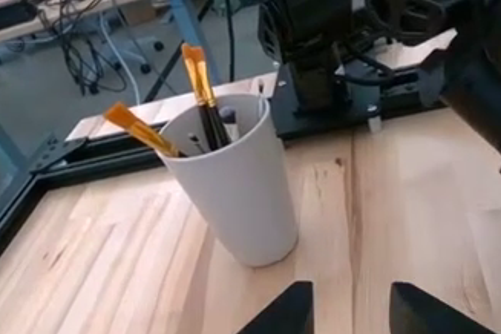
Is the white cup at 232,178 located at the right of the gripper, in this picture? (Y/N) N
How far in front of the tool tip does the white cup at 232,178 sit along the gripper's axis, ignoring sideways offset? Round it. 23 centimeters
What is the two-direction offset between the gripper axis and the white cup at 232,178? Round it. left: 6 centimeters / down: 3 centimeters
